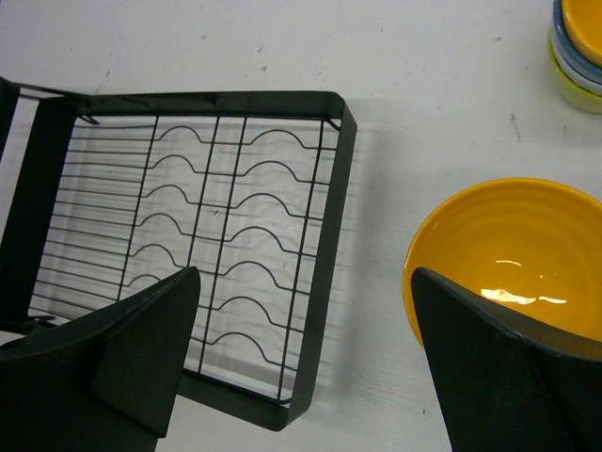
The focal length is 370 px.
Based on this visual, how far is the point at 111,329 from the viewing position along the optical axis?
8.5cm

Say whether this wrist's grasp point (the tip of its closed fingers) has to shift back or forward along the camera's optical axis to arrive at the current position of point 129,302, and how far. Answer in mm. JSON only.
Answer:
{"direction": "back", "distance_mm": 46}

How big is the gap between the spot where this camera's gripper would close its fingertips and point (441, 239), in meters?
0.12

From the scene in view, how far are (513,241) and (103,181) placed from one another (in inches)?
18.94

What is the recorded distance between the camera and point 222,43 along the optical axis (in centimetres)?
45.9

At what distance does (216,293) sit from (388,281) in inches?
7.16

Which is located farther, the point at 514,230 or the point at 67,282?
the point at 67,282

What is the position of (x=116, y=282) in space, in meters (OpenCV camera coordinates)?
(-0.237, 0.062, 0.452)

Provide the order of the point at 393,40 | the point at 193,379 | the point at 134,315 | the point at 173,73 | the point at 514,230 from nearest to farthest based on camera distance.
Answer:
the point at 134,315 → the point at 514,230 → the point at 193,379 → the point at 393,40 → the point at 173,73

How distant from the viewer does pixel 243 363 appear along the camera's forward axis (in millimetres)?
377

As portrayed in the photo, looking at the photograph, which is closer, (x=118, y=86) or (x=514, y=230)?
(x=514, y=230)

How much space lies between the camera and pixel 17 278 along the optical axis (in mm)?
457

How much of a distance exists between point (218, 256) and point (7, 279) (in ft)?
0.90

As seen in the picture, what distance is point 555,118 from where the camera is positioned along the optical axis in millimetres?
317

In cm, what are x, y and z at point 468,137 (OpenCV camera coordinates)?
(14.8, -8.7, 34.0)

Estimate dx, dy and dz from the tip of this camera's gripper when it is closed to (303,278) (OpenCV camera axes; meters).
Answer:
(-0.004, 0.028, 0.217)

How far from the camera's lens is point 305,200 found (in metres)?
0.38

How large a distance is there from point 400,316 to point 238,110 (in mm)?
269

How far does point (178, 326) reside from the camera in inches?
4.92

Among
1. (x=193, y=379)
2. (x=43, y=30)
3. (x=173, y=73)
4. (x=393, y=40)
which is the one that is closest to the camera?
(x=193, y=379)

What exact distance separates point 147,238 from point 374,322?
0.29 m

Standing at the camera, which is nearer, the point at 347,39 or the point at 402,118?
the point at 402,118

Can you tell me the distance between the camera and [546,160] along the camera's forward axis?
1.030 ft

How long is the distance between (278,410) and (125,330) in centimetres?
27.3

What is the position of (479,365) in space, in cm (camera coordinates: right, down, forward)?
(4.3, 3.3, 9.2)

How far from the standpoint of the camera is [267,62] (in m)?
0.43

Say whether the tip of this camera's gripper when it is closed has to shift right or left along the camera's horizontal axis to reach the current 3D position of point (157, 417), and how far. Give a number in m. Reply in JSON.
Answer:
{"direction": "left", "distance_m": 0.043}
